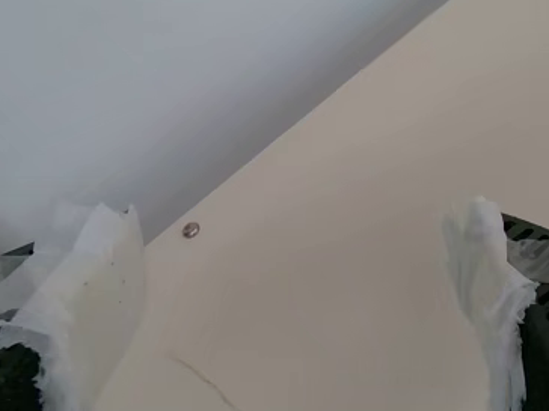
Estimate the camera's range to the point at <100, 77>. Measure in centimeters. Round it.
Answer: 42 centimetres
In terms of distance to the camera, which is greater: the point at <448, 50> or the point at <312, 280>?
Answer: the point at <448, 50>
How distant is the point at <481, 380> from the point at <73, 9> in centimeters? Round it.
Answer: 34 centimetres
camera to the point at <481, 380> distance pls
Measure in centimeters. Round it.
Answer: 29 centimetres
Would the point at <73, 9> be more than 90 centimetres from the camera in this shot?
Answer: no
